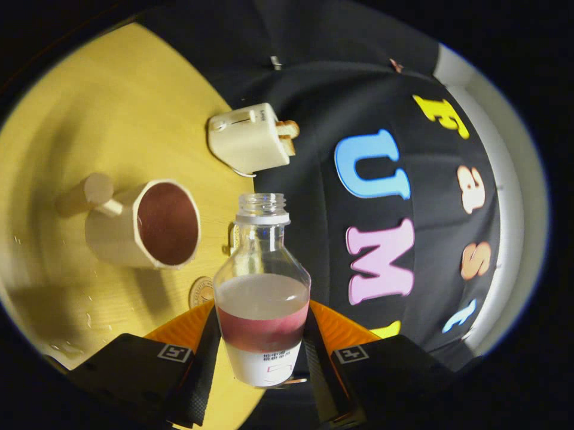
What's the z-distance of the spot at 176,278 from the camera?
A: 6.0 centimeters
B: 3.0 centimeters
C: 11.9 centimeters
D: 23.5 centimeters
D
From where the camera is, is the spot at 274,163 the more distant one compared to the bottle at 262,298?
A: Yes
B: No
A
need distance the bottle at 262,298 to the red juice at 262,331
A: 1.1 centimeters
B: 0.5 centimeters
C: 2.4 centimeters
C
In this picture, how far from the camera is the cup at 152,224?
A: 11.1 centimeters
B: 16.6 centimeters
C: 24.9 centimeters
B
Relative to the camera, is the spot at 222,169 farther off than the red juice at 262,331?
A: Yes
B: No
A
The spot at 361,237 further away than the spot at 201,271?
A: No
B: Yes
B
